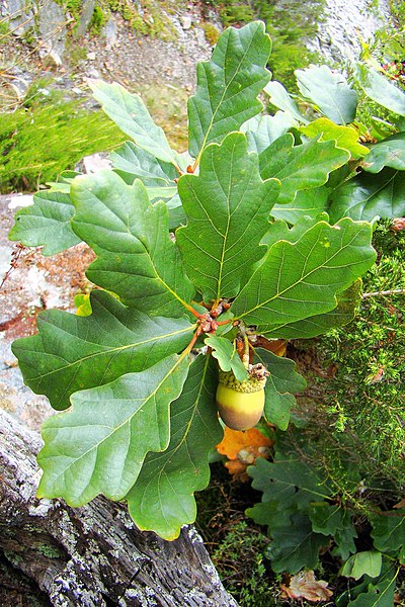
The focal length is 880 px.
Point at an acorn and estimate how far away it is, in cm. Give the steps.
Pixel: (241, 399)
Endpoints: (232, 429), (254, 365)
Size in the image = √((254 − 232)² + (429 − 365)²) = 68 px
Physical size ≈ 2.7 cm
Distance = focal length × physical size / size in the image = 880 × 2.7 / 68 = 34.9 cm
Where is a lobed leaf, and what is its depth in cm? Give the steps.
Pixel: (179, 459)
Endpoints: (155, 530), (212, 364)
Size in the image = √((212 − 155)² + (530 − 364)²) = 176 px
Physical size ≈ 7.3 cm
Distance = focal length × physical size / size in the image = 880 × 7.3 / 176 = 36.5 cm
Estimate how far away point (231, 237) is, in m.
0.33
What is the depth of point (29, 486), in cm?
42.3
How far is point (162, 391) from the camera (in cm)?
33.0
